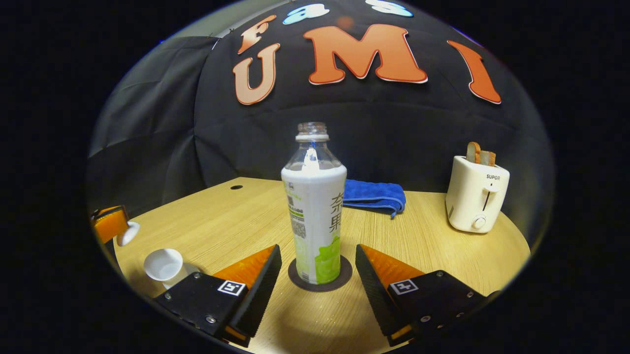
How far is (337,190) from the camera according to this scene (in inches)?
4.75

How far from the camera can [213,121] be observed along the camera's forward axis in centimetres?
58.9

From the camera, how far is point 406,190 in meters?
0.418

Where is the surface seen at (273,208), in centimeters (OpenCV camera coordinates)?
(-10.8, 8.0, 38.5)

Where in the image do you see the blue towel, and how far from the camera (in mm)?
[374,195], 351 mm

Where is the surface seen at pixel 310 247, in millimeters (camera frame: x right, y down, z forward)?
(-6, 70, 135)

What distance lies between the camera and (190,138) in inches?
24.84

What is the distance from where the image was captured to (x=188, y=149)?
63.4cm

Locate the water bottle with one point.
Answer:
(315, 216)

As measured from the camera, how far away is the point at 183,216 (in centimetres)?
33.4

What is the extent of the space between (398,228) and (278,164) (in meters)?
0.452

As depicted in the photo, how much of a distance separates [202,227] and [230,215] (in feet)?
0.279

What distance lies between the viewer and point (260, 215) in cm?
35.3

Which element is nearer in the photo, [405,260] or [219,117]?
[405,260]

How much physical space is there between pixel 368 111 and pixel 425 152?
195 mm

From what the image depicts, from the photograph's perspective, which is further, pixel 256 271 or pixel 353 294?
pixel 353 294

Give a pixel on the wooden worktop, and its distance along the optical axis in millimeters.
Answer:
[236, 216], 349 millimeters

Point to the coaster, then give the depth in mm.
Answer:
(320, 287), 156 mm

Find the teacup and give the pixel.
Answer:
[163,265]

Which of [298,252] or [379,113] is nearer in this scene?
[298,252]

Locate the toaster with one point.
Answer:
[476, 194]

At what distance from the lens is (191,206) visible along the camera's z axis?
1.310 ft

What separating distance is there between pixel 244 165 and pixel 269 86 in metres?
0.383
